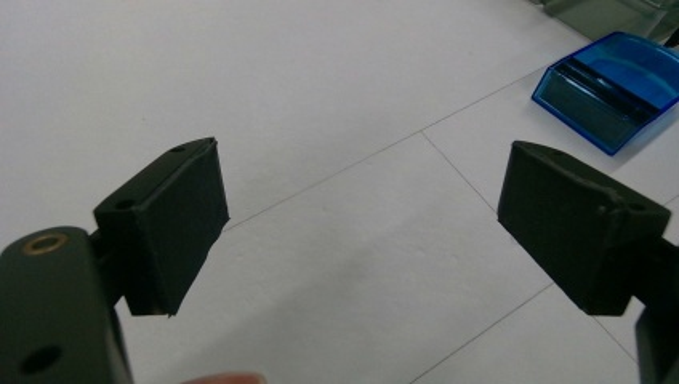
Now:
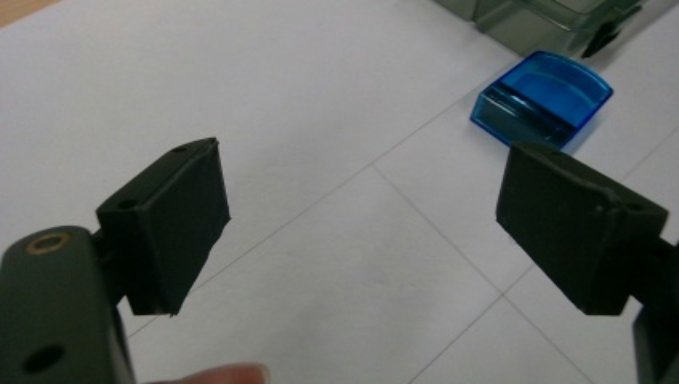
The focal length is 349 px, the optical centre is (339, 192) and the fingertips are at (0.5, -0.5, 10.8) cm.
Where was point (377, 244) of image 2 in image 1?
[420, 210]
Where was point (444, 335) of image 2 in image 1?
[488, 313]
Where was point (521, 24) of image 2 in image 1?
[596, 10]
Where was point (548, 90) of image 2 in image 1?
[625, 74]
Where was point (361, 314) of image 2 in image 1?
[396, 280]
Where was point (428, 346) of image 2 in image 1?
[467, 324]
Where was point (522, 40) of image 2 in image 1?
[597, 27]
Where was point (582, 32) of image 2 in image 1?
[672, 12]
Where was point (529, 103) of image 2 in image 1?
[606, 82]
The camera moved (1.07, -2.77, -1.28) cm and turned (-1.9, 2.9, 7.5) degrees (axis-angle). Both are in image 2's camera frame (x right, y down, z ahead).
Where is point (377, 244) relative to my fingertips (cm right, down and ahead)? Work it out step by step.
Same point in image 1: (420, 210)
Lens distortion: small
With the camera's turn undone = (420, 210) rotated by (1.9, -2.9, -7.5) degrees = (402, 189)
Disparity in y = 189 - 244 = -55 px
Pixels from centre = 189 - 192 = -3 px
Depth = (focal length * move down - pixels from centre * move ahead) / disparity = (349 * (-2.77) - (-3) * (-1.28)) / (-55) = (-966.73 - 3.84) / (-55) = -970.57 / (-55) = 17.6 cm
Right of the camera = (x - centre x) * depth / focal length = (377 - 339) * 17.6 / 349 = 1.9 cm
Down from the camera = (y - centre y) * depth / focal length = (244 - 192) * 17.6 / 349 = 2.6 cm
From the fingertips = (right, down, depth) - fingertips = (1.9, 2.6, 17.6) - (0.5, -0.5, 10.8) = (1.4, 3.1, 6.8) cm
Would closing now pinch that exact spot? no
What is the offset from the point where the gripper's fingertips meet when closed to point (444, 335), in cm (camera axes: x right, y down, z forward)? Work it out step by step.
Same point in image 1: (488, 313)
Lens distortion: small
With the camera's turn undone = (488, 313) rotated by (1.9, -2.9, -7.5) degrees = (479, 279)
Disparity in y = 279 - 335 = -56 px
Pixels from centre = 279 - 192 = 87 px
Depth = (focal length * move down - pixels from centre * move ahead) / disparity = (349 * (-2.77) - 87 * (-1.28)) / (-56) = (-966.73 - (-111.36)) / (-56) = -855.37 / (-56) = 15.3 cm
Right of the camera = (x - centre x) * depth / focal length = (444 - 339) * 15.3 / 349 = 4.6 cm
Down from the camera = (y - centre y) * depth / focal length = (335 - 192) * 15.3 / 349 = 6.3 cm
From the fingertips = (right, down, depth) - fingertips = (4.6, 6.3, 15.3) - (0.5, -0.5, 10.8) = (4.1, 6.8, 4.5) cm
Would closing now pinch that exact spot? no
